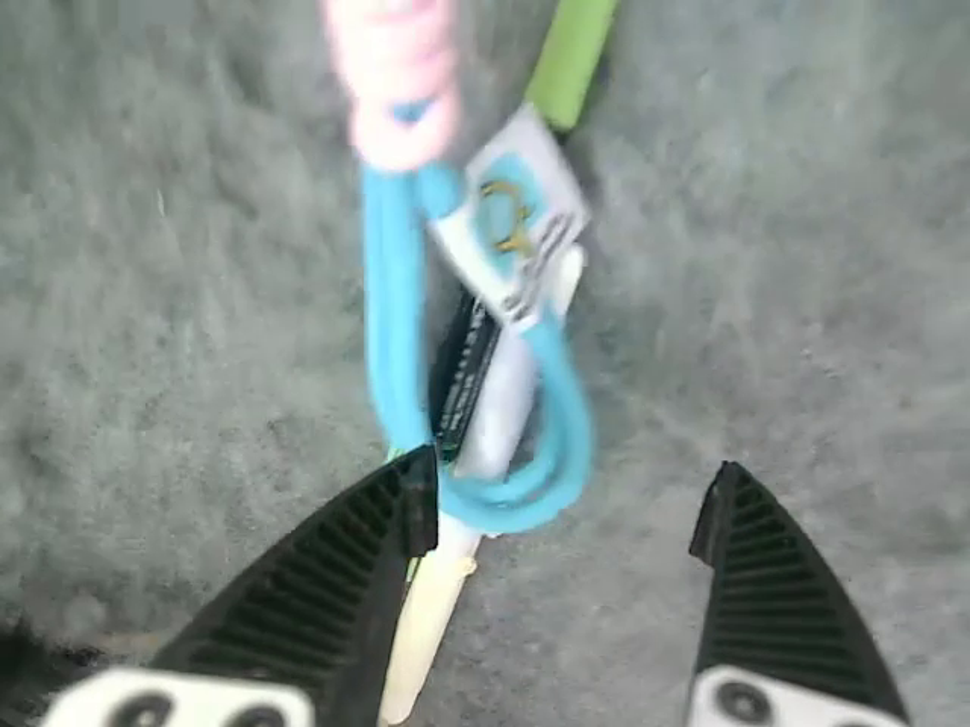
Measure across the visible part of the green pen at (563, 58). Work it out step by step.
Real size ≈ 1.0 cm
Opposite edges: (541, 50), (595, 69)
Apparent size = √((595 − 541)² + (69 − 50)²) = 57 px
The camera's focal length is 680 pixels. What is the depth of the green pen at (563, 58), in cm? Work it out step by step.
Depth = focal length × real size ÷ apparent size = 680 × 1.0 ÷ 57 = 11.9 cm
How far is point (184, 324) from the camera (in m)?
0.148
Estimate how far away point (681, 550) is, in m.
0.172
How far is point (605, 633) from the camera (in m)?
0.184
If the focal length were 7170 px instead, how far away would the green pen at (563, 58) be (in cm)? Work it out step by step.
Depth = focal length × real size ÷ apparent size = 7170 × 1.0 ÷ 57 = 125.8 cm
